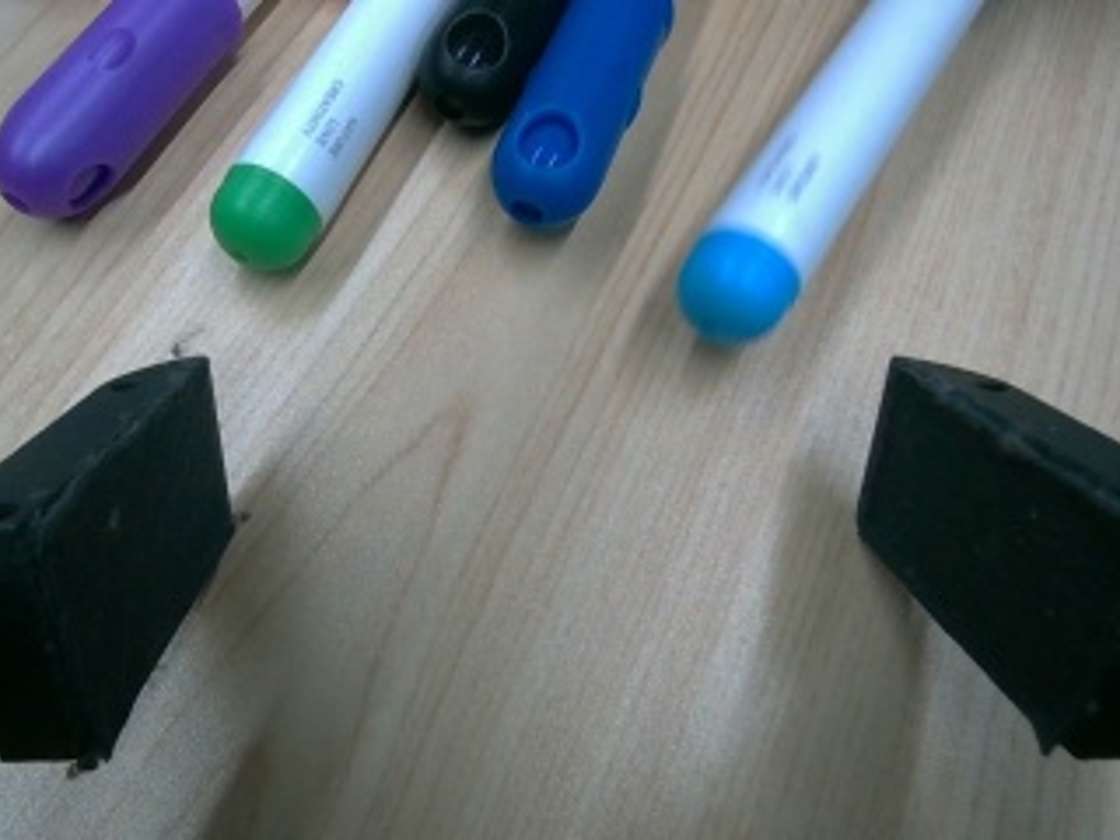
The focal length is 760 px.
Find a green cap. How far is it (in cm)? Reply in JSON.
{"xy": [264, 218], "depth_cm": 10.3}
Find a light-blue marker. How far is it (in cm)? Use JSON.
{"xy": [754, 257], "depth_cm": 9.6}
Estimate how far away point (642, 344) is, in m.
0.11
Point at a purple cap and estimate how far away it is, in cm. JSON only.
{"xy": [85, 120], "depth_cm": 10.8}
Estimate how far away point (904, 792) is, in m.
0.09
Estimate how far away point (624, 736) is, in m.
0.09
